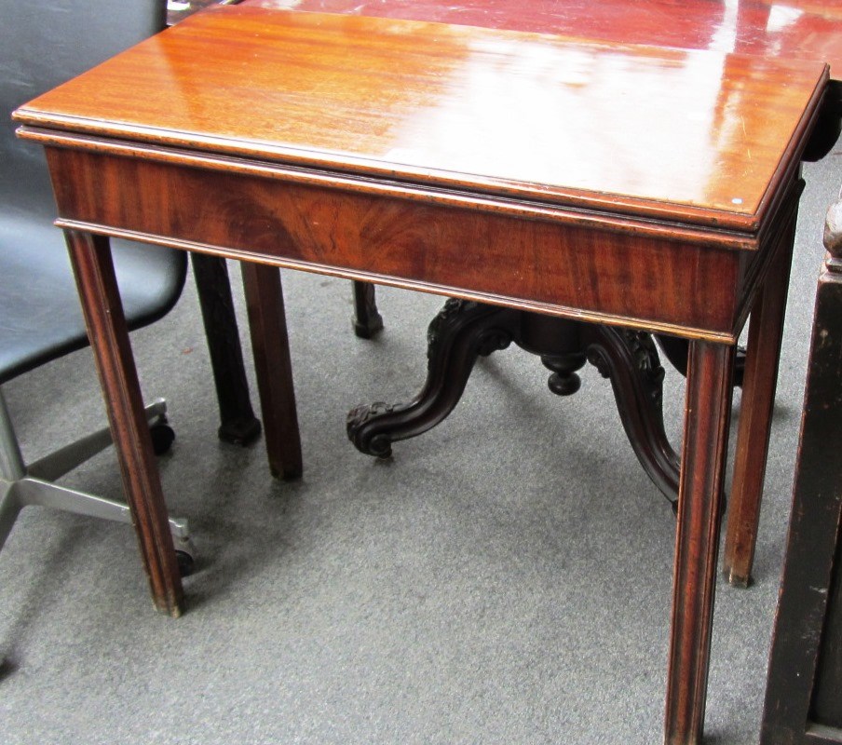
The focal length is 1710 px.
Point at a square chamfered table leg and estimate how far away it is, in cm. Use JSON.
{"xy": [126, 414], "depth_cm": 219.0}
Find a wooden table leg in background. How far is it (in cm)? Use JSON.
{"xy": [756, 413], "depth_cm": 226.3}
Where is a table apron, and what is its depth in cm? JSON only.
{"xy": [410, 243], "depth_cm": 186.7}
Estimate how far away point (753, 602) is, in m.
2.37
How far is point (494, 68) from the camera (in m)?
2.03
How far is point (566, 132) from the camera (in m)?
1.86
